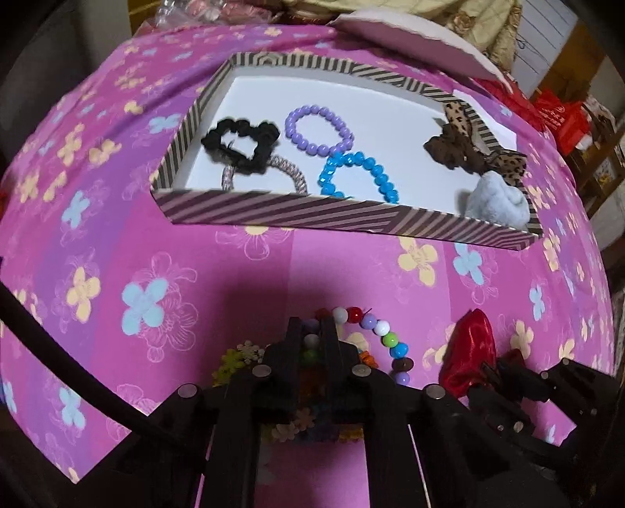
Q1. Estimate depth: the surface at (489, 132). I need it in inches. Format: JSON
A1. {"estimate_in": 8.6}

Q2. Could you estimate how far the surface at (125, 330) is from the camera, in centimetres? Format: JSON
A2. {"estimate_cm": 11.4}

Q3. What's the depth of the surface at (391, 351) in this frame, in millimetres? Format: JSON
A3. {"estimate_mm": 133}

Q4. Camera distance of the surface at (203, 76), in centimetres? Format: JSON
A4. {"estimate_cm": 21.7}

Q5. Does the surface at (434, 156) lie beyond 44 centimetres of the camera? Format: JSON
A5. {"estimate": false}

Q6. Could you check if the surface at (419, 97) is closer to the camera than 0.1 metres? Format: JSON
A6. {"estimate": false}

